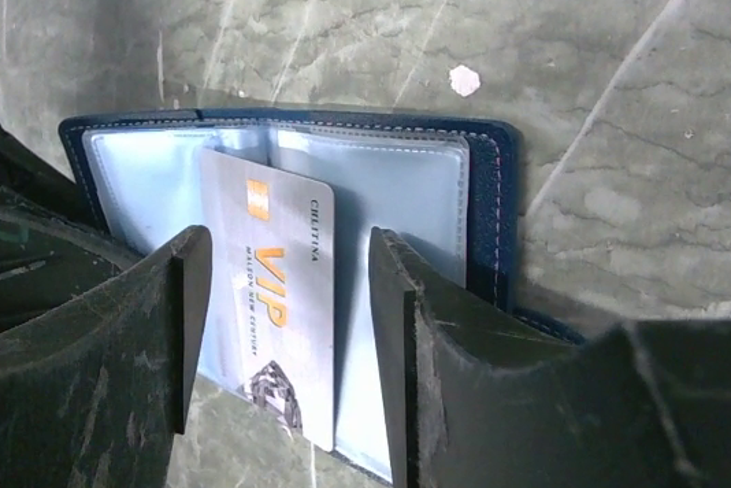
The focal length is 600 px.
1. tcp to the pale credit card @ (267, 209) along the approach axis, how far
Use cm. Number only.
1.9
